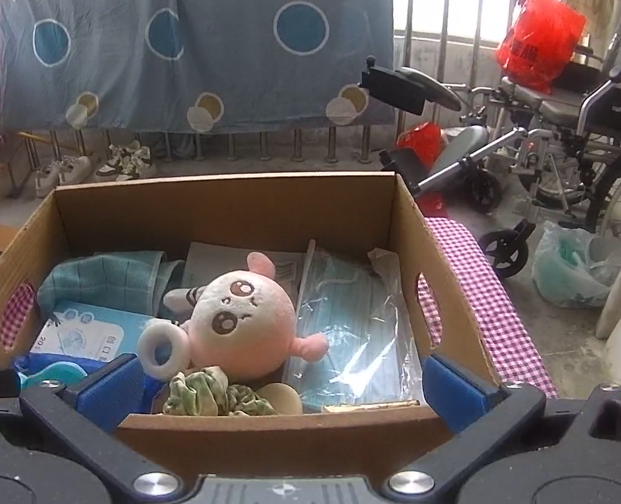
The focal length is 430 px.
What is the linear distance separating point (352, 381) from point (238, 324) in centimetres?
10.7

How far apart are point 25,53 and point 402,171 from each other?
67.43 inches

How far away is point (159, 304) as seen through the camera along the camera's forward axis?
0.407 m

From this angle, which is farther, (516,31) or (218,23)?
(218,23)

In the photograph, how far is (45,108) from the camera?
168.0cm

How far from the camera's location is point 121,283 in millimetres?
402

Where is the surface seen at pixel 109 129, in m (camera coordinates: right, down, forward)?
(-0.917, -0.567, 1.810)

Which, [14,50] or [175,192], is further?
[14,50]

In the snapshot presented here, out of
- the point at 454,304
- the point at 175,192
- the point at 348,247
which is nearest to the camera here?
the point at 454,304

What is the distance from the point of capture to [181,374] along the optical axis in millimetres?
310

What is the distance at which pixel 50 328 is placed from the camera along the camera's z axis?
0.367 metres

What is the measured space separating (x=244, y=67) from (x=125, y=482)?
1803 mm

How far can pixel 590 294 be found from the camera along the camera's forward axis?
3.538 feet

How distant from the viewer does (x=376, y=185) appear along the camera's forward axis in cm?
45.3

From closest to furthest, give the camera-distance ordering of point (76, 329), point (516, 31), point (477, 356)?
point (477, 356)
point (76, 329)
point (516, 31)

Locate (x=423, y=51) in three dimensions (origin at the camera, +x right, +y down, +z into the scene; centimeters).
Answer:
(48.6, -84.1, 166.8)

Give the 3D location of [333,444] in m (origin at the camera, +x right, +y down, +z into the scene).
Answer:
(0.013, 0.103, 0.219)

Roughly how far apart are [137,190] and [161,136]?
156.1 centimetres

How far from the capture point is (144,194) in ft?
1.426

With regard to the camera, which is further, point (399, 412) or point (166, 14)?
point (166, 14)

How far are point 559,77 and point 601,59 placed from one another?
13.20 inches

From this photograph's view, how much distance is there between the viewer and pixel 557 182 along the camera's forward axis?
3.724 ft

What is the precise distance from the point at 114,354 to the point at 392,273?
0.283 m
